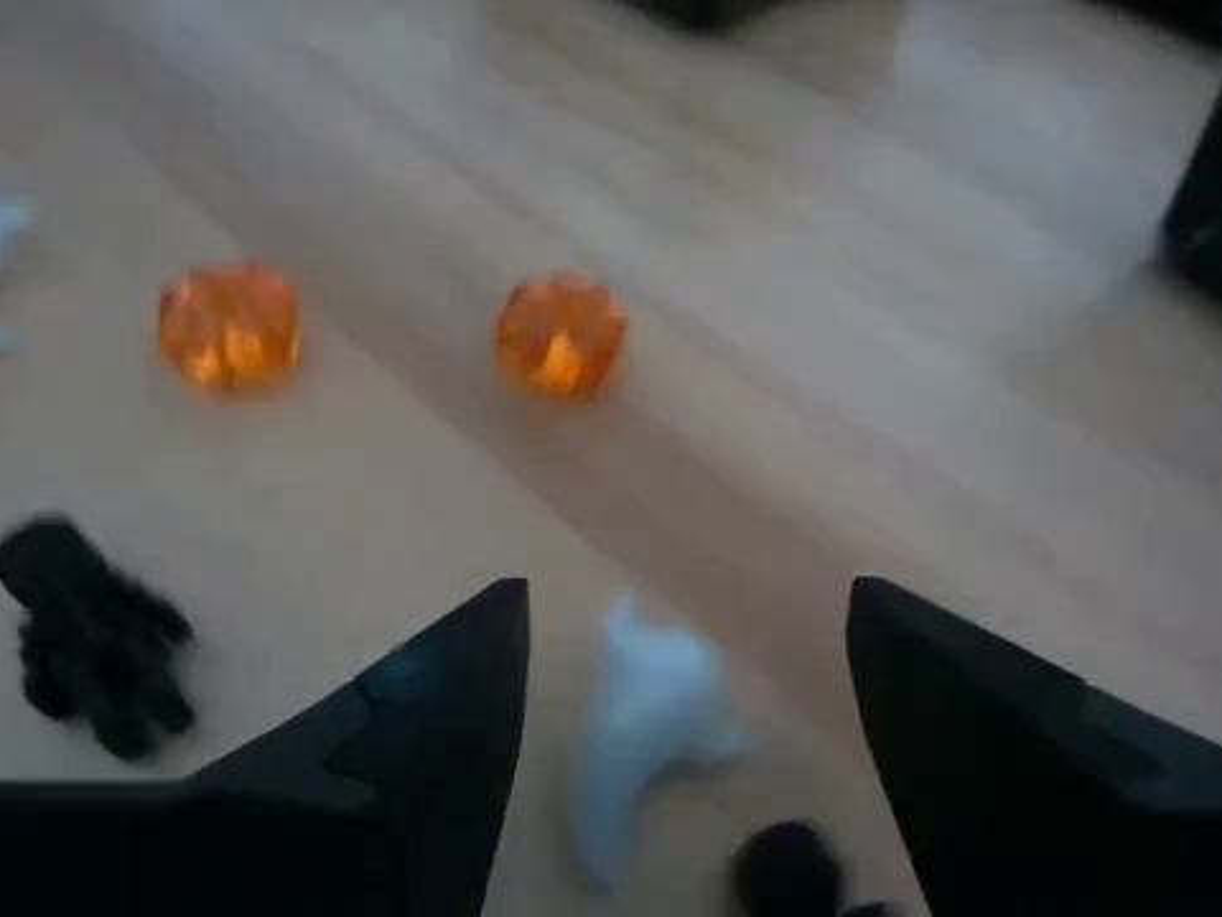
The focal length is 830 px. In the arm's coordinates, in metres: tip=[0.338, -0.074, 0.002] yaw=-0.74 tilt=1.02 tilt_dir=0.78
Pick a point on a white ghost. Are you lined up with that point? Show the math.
White ghost: pixel (663, 724)
Where the gripper would land if lowered straight down: (685, 639)
Gap right in the image: about -0.003 m
Gap up in the image: about -0.011 m
Image right, in the arm's axes = (cos(yaw), sin(yaw)) = (cos(-0.74), sin(-0.74)) = (0.738, -0.674)
Image up, in the arm's axes = (-sin(yaw), cos(yaw)) = (0.674, 0.738)
Move = gap right * image right + gap up * image up = -0.003 * (0.738, -0.674) + (-0.011) * (0.674, 0.738) = (-0.010, -0.006) m
New position = tip + move = (0.338, -0.074) + (-0.010, -0.006) = (0.328, -0.080) m
Distance to move = sqrt((-0.010)^2 + (-0.006)^2) = 0.012 m
Lined up (within 0.02 m)? 0.012 < 0.02, so yes
